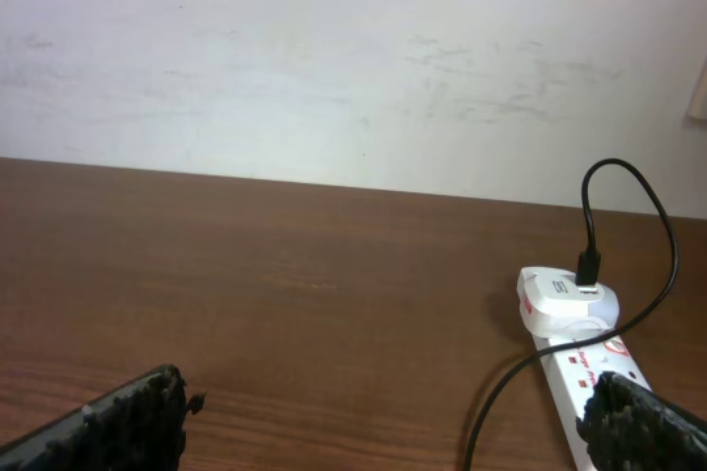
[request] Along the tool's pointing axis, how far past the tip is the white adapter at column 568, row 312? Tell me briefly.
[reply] About 7.8 inches, forward only.
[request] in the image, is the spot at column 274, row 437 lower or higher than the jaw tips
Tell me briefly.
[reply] The spot at column 274, row 437 is lower in the image.
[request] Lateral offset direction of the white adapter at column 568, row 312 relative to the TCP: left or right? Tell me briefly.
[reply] Confirmed: right.
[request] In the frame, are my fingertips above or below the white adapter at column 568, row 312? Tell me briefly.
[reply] The fingertips appear below the white adapter at column 568, row 312 in the frame.
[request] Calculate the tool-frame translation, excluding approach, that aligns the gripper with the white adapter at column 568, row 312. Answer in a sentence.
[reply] The gripper should go 5.3 inches to the right and 4.6 inches down.
